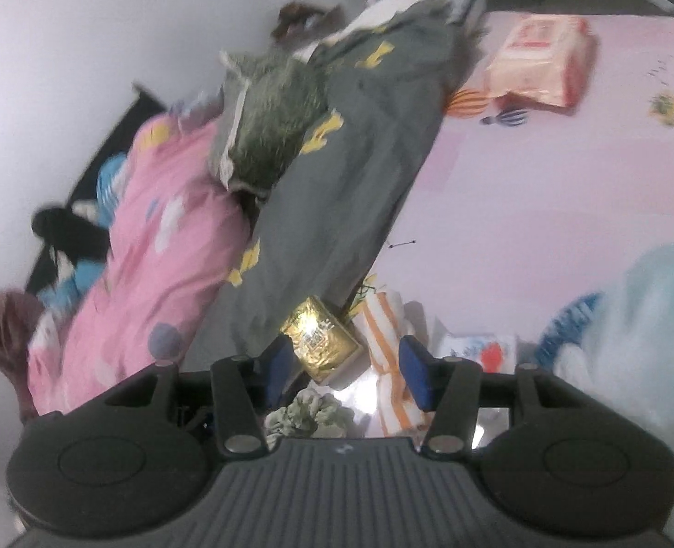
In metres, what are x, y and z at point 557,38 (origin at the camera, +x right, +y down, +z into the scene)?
(0.261, -0.282, 0.273)

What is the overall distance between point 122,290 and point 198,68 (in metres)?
2.260

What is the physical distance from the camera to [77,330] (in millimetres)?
777

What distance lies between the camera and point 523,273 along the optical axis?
255 millimetres

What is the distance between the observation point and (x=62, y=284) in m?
1.355

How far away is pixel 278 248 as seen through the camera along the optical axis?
37.7 cm

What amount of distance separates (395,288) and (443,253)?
57mm

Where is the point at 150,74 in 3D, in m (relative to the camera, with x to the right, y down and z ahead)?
(-1.328, -1.403, 1.865)

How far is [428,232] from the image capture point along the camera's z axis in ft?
1.093

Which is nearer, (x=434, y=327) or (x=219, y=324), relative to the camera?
(x=434, y=327)

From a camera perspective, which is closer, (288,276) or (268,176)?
(288,276)

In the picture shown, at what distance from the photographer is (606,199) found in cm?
22.8

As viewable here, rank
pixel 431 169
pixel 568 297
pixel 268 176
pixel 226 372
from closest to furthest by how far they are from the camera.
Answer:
pixel 226 372 < pixel 568 297 < pixel 431 169 < pixel 268 176

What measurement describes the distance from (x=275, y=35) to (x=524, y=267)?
295.5 cm

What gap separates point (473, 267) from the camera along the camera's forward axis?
28.8 centimetres

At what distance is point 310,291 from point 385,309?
8.3cm

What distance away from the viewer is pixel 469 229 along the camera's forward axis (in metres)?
0.307

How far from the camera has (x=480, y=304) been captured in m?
0.269

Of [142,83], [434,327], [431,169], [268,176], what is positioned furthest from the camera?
[142,83]

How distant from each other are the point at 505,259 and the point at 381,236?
0.126m

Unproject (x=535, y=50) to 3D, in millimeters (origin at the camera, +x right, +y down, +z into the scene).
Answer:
(232, -264, 291)

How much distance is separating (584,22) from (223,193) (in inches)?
23.78
